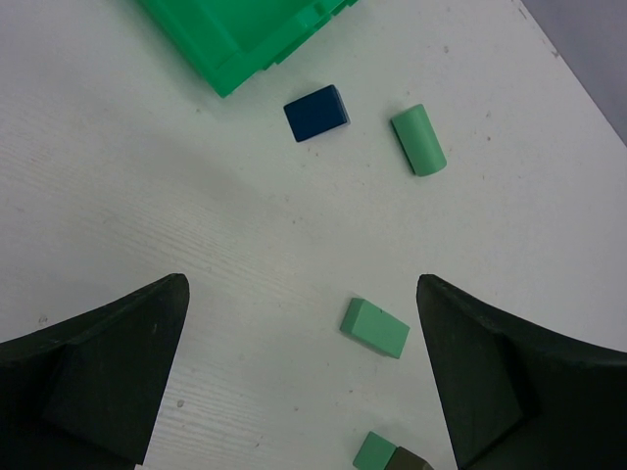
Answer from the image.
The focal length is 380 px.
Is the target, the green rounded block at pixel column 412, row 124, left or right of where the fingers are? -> Right, I think.
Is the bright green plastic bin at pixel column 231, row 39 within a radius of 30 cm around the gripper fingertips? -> Yes
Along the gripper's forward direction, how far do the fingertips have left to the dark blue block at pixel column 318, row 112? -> The dark blue block at pixel column 318, row 112 is 17.7 cm ahead.
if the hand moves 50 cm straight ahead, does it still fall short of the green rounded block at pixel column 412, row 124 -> No
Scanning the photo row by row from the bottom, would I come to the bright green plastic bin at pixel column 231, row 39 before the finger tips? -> No.
